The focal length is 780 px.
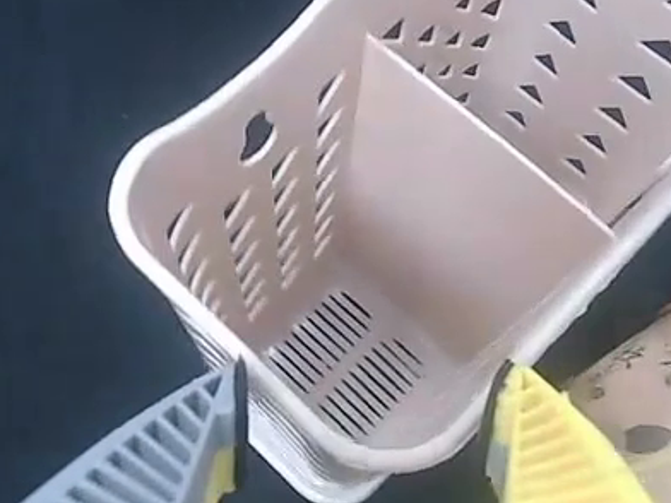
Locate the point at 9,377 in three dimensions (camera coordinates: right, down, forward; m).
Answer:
(-0.119, 0.046, 0.283)

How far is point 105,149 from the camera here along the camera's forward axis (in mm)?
304

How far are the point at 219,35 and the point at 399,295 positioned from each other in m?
0.13

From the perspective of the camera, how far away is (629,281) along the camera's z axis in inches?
12.64

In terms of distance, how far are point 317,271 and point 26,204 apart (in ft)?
0.37

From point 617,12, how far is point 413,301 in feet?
0.40

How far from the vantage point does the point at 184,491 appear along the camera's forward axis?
95mm

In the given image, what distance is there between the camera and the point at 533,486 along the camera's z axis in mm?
98

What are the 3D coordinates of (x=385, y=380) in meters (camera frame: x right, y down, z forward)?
(0.019, 0.050, 0.300)

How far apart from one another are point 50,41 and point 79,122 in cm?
3.6

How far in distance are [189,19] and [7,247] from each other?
116mm

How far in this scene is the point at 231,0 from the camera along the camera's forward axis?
323 millimetres

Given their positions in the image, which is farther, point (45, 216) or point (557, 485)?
point (45, 216)

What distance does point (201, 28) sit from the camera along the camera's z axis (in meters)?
0.32

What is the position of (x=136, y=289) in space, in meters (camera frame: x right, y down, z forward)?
(-0.077, 0.015, 0.297)

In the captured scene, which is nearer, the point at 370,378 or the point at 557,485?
the point at 557,485

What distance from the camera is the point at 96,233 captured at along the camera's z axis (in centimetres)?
29.7

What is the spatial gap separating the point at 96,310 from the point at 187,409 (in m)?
0.19

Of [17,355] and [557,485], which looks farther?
[17,355]

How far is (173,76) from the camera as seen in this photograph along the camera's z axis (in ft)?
1.03

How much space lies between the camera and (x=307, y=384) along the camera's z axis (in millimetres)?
298
